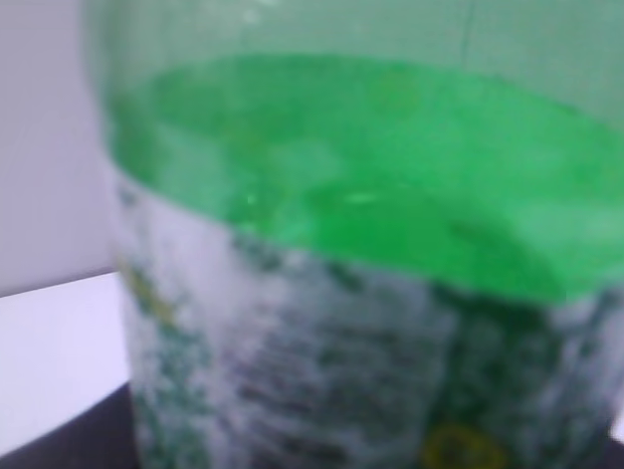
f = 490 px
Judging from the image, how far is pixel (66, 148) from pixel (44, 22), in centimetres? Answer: Close to 7.4 centimetres.
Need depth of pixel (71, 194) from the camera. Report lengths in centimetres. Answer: I'd say 31.7 centimetres.
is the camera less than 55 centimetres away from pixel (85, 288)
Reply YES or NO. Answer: YES
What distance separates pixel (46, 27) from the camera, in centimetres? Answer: About 26.6 centimetres.
